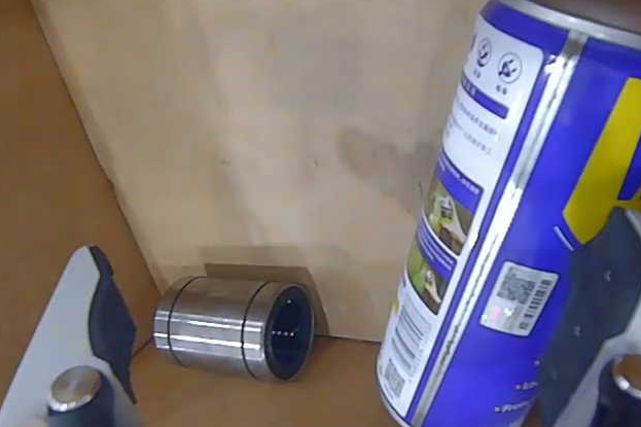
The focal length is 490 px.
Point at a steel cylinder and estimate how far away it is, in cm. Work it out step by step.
Position in the image: (233, 323)
Endpoints: (154, 316), (314, 336)
Size in the image = sqrt((314 - 154)^2 + (336 - 316)^2) = 161 px
True size ≈ 8.6 cm
Distance = focal length * true size / size in the image = 490 * 8.6 / 161 = 26.2 cm
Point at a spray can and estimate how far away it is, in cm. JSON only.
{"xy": [542, 192], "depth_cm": 12.2}
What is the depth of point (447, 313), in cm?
15.7
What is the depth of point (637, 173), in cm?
11.5
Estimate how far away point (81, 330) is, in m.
0.09
